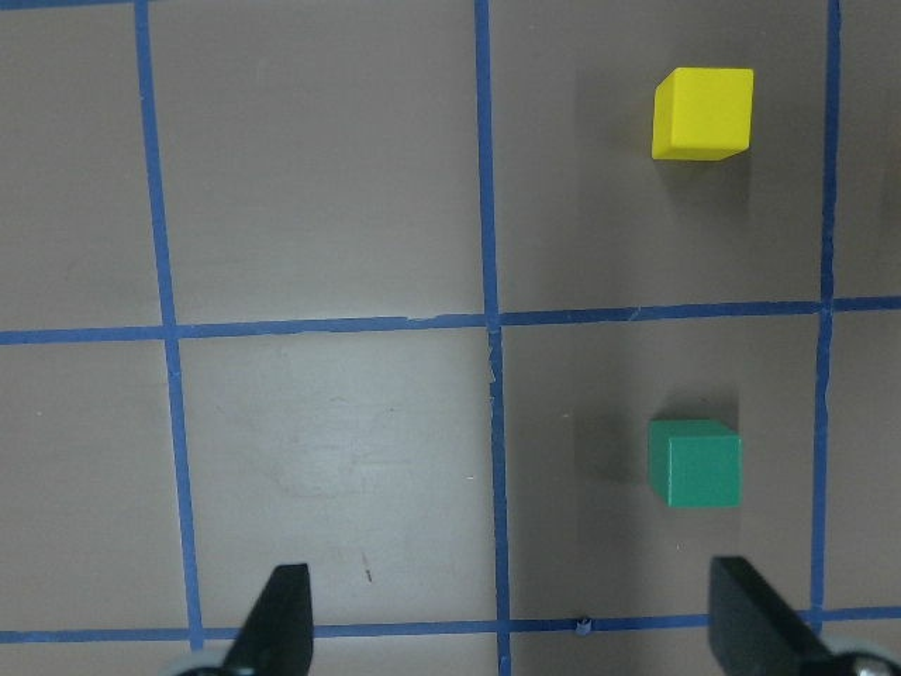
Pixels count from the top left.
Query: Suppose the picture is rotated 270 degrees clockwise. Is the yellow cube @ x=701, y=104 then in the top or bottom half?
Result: top
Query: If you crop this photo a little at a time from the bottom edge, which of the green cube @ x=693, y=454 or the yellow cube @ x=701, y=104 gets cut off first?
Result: the green cube
